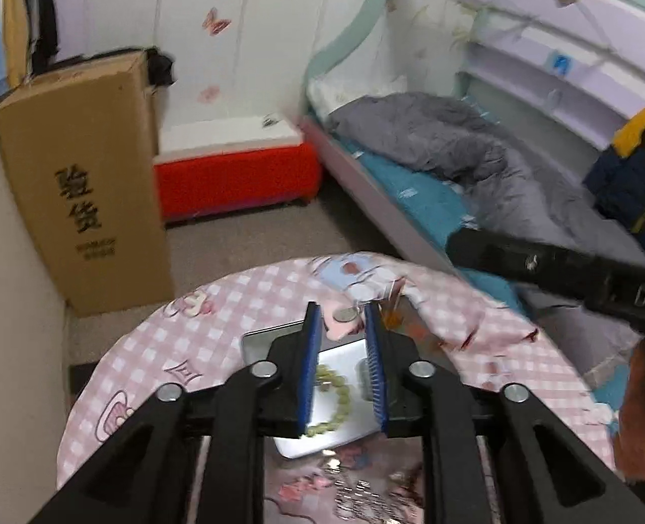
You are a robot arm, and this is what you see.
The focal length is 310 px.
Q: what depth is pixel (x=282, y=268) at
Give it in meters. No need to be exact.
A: Close to 0.34 meters.
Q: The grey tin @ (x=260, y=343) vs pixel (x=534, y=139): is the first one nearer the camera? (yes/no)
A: Yes
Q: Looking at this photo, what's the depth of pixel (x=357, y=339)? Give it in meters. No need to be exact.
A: Roughly 0.28 meters from the viewpoint.
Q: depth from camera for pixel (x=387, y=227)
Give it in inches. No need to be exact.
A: The depth is 43 inches.
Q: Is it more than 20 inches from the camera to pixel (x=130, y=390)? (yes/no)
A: No
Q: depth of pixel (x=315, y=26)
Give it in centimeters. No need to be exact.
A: The depth is 118 centimeters.
